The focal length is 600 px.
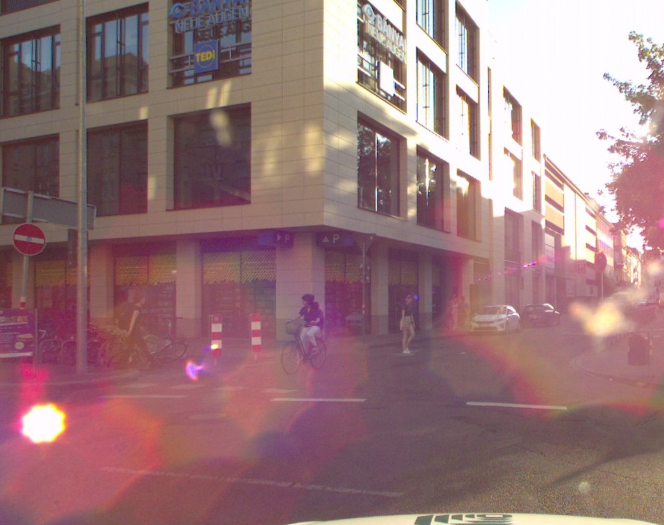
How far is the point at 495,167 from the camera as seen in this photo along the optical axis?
39173mm

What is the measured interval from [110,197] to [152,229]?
3826 centimetres

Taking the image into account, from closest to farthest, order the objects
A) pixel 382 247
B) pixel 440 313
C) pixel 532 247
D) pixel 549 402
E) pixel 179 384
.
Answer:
pixel 549 402, pixel 179 384, pixel 382 247, pixel 440 313, pixel 532 247

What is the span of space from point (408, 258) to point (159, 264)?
1070 centimetres

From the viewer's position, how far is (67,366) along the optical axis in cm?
1520

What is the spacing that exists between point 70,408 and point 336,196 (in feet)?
39.2

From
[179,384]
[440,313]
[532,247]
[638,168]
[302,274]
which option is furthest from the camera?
[532,247]

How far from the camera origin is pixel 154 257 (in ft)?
84.2

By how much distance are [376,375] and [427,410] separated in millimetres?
4439

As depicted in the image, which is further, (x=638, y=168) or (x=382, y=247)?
(x=382, y=247)

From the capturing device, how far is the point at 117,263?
26915 millimetres

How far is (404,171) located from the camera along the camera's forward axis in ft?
81.7

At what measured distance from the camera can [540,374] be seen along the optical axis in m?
12.2

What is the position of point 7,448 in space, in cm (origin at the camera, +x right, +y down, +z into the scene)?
(-333, 199, 719)

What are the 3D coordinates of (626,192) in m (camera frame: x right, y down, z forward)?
(9.29, -2.19, 17.28)

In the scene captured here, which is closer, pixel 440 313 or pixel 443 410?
pixel 443 410

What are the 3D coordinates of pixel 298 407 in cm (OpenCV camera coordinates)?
(-38, 206, 879)

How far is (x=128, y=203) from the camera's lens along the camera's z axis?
188 ft

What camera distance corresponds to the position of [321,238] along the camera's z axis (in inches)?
843

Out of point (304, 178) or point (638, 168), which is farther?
point (304, 178)

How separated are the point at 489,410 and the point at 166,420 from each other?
13.9 feet

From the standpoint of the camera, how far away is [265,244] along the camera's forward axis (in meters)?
20.9

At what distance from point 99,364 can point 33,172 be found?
5522 cm
